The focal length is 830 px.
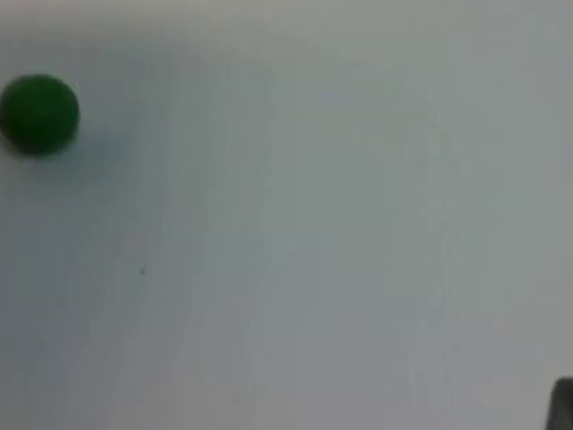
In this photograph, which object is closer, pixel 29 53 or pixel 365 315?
pixel 365 315

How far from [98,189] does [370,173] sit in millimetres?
151

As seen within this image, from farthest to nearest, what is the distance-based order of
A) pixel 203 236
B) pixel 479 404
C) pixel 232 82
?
1. pixel 232 82
2. pixel 203 236
3. pixel 479 404

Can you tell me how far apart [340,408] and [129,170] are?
0.180 m

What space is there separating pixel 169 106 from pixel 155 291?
0.132 meters

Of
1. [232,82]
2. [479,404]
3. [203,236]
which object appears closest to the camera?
[479,404]

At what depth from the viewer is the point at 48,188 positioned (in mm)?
455

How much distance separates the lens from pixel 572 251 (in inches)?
17.74

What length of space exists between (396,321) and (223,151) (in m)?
0.144

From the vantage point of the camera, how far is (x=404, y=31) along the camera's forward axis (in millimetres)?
560

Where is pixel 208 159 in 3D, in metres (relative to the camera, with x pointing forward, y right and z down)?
(0.475, -0.044, -0.031)

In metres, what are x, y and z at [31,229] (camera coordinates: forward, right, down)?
(0.438, -0.130, 0.007)

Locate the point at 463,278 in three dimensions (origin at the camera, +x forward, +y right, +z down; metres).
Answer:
(0.434, 0.094, 0.034)

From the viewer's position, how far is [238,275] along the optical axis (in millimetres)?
427

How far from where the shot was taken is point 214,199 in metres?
0.457

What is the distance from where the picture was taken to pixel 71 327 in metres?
0.404

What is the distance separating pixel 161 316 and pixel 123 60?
0.189m

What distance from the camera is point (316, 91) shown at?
1.695ft

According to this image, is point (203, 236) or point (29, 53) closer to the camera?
point (203, 236)

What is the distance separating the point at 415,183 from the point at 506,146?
0.068m

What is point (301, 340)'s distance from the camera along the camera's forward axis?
0.405 meters

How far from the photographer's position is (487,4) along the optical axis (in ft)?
1.917

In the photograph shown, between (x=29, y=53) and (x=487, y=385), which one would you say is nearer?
(x=487, y=385)
